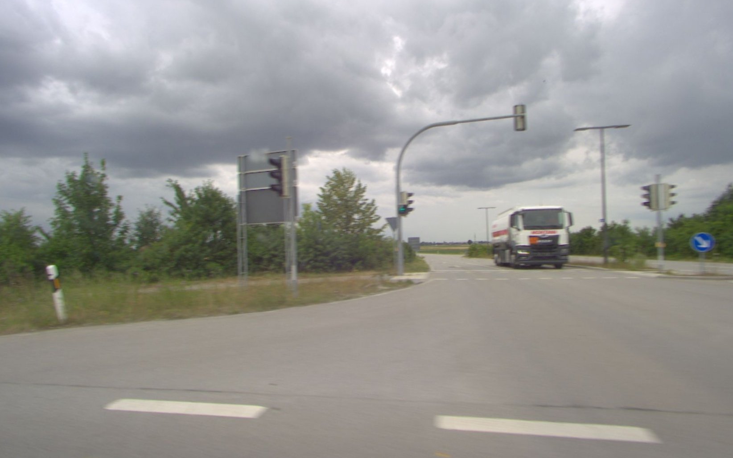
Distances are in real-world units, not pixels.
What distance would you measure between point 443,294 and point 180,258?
43.6 ft

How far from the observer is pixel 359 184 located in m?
24.6

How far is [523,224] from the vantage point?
21511 mm

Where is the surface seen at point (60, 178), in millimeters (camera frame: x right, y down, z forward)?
(-12317, -1933, 17621)

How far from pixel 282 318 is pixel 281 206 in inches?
207

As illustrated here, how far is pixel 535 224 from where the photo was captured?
2260cm

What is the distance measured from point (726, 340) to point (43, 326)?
1073cm

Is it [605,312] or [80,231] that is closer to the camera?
[605,312]

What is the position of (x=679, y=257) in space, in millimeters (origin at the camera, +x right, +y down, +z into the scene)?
(23423, 2041, 32789)

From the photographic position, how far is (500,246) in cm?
2684

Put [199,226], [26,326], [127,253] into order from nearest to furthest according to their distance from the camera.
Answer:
1. [26,326]
2. [127,253]
3. [199,226]

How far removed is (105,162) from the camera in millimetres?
19688

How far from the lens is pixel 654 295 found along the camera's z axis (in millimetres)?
10275

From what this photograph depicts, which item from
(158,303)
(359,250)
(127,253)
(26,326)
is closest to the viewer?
(26,326)

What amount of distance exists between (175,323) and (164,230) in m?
14.3

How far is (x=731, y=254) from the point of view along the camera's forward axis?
27510 millimetres

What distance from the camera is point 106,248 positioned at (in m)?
18.0

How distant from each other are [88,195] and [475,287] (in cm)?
1629

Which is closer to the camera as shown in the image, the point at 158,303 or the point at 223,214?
the point at 158,303

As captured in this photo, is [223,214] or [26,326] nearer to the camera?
[26,326]

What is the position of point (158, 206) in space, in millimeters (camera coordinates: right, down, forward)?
(-9750, -989, 20460)

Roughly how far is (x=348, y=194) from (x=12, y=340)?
1874 centimetres

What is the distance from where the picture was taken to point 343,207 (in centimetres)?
2396
